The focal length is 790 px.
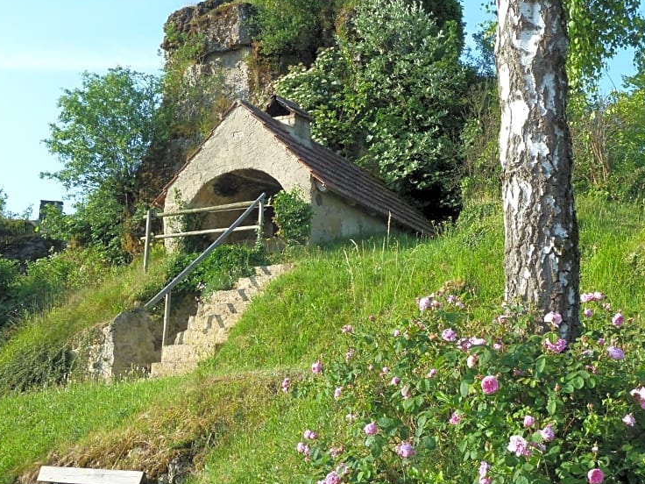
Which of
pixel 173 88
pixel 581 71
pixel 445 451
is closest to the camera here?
pixel 445 451

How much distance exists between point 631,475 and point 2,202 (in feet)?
83.4

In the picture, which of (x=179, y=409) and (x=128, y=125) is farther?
(x=128, y=125)

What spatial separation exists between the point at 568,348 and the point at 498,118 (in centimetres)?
1210

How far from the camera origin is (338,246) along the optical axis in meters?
13.7

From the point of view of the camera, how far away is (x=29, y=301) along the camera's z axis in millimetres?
16332

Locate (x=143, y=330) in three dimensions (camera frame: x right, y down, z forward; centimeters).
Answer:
(-287, 143, 1276)

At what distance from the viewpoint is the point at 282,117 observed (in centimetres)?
1630

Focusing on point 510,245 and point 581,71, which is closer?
point 510,245

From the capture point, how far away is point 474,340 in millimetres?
4038

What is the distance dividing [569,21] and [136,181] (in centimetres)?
1273

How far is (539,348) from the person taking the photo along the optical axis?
4112 mm

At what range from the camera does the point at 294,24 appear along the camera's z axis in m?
20.7

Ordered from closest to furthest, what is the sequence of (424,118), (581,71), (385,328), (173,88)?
(385,328) → (581,71) → (424,118) → (173,88)

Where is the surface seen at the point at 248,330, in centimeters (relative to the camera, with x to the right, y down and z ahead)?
(-101, 122, 1087)

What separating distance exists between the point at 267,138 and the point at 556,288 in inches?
413

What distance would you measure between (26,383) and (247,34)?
12.2 meters

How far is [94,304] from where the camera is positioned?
1386 centimetres

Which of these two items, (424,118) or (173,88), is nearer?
(424,118)

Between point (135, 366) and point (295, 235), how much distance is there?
355cm

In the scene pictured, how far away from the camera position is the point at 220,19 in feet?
72.5

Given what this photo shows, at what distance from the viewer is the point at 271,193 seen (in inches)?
683

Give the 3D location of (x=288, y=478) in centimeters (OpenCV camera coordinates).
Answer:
(-25, 177, 593)
